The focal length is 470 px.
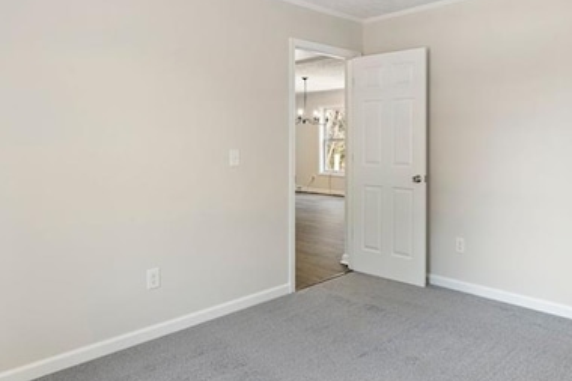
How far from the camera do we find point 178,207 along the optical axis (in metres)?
3.30

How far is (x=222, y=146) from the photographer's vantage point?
351 cm

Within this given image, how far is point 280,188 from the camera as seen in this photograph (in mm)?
3923

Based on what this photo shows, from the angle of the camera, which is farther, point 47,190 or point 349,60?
point 349,60

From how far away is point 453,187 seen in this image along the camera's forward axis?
3892 mm

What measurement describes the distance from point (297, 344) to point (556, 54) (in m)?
2.71

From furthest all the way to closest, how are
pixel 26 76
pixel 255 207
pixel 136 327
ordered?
pixel 255 207
pixel 136 327
pixel 26 76

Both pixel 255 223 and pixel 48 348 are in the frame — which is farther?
pixel 255 223

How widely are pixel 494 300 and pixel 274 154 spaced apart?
213 cm

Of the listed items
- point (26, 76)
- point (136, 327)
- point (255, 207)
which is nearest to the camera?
point (26, 76)

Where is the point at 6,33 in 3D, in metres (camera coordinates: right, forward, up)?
(-1.42, 2.58, 0.81)

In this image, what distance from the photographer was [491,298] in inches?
144

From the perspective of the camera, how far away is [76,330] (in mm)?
2923

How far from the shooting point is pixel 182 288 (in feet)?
11.1

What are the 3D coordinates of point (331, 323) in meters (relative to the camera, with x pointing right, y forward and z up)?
(0.34, 3.35, -0.93)

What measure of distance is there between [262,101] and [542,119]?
84.3 inches

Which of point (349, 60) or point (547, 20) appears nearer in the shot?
point (547, 20)

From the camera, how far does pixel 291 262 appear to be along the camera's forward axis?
402cm

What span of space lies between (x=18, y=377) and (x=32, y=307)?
35 cm

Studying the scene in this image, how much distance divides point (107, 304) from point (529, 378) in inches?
97.7

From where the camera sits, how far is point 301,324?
11.0ft

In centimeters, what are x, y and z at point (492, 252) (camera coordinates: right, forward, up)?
(168, 365, -50)

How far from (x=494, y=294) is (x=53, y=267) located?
311cm
